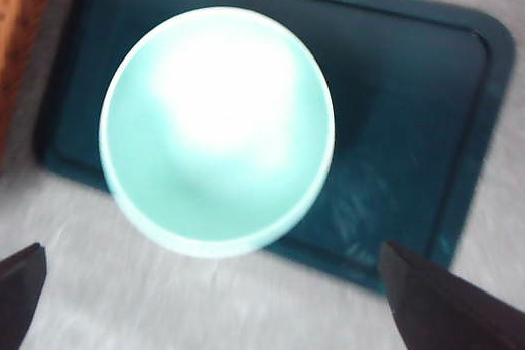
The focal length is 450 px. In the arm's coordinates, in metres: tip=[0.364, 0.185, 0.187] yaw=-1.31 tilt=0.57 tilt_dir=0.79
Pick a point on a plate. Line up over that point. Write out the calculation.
Plate: at (417, 109)
Spot straight below the gripper: (275, 233)
Offset right in the image ≈ 0.071 m
Offset up in the image ≈ 0.067 m
Image right, in the arm's axes = (cos(yaw), sin(yaw)) = (cos(-1.31), sin(-1.31)) = (0.258, -0.966)
Image up, in the arm's axes = (-sin(yaw), cos(yaw)) = (0.966, 0.258)
Move = offset right · image right + offset up · image up = 0.071 · (0.258, -0.966) + 0.067 · (0.966, 0.258) = (0.083, -0.051) m
New position = tip + move = (0.364, 0.185) + (0.083, -0.051) = (0.447, 0.134) m
Distance to move = √(0.083² + (-0.051)²) = 0.097 m
Lined up to begin with (within 0.02 m)? 0.097 ≥ 0.02, so no
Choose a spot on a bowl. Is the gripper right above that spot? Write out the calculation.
Bowl: at (215, 129)
Spot straight below the gripper: (275, 233)
Offset right in the image ≈ -0.043 m
Offset up in the image ≈ 0.058 m
Image right, in the arm's axes = (cos(yaw), sin(yaw)) = (cos(-1.31), sin(-1.31)) = (0.258, -0.966)
Image up, in the arm's axes = (-sin(yaw), cos(yaw)) = (0.966, 0.258)
Move = offset right · image right + offset up · image up = -0.043 · (0.258, -0.966) + 0.058 · (0.966, 0.258) = (0.045, 0.057) m
New position = tip + move = (0.364, 0.185) + (0.045, 0.057) = (0.409, 0.242) m
Distance to move = √(0.045² + 0.057²) = 0.073 m
Lined up (within 0.02 m)? 0.073 ≥ 0.02, so no
